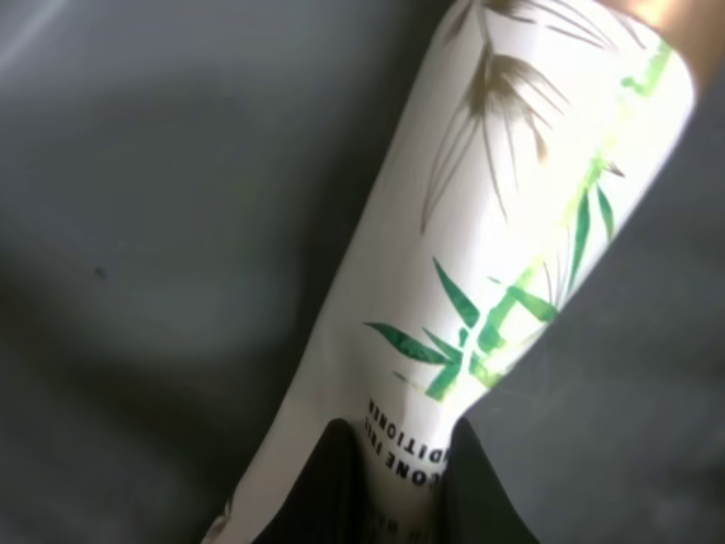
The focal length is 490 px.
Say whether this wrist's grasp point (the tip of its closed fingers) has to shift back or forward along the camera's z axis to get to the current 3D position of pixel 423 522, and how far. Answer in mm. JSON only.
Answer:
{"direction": "back", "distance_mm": 34}

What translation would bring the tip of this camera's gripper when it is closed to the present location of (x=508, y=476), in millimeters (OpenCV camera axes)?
(34, 20, 31)

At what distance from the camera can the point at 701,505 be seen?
12.7 centimetres

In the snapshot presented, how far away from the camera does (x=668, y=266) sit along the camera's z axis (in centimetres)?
13.1

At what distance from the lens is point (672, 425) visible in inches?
5.04

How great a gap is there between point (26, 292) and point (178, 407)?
4.6cm

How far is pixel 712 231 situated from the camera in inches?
5.17

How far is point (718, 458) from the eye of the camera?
12.8 cm

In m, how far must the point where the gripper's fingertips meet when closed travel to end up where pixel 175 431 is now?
0.057

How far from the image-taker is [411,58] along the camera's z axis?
0.128 meters

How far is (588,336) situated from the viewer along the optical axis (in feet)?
0.423

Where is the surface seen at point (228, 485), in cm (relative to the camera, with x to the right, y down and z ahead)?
(-3.3, 5.3, 12.2)

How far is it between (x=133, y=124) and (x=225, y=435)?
0.080 meters

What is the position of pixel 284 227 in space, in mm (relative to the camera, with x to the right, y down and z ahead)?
(-19, -11, 125)

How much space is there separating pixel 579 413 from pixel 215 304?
99 mm

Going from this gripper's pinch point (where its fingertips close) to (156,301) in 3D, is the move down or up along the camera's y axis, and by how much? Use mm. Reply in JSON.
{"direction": "up", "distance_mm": 27}

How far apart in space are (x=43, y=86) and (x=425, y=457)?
0.124 meters

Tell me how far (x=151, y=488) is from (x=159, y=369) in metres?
0.029

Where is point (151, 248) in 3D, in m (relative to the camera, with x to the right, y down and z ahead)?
(-0.052, -0.006, 0.123)

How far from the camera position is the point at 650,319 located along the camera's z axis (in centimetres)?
13.0

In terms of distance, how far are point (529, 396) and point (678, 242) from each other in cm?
6.0

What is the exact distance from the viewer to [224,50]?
4.94 inches
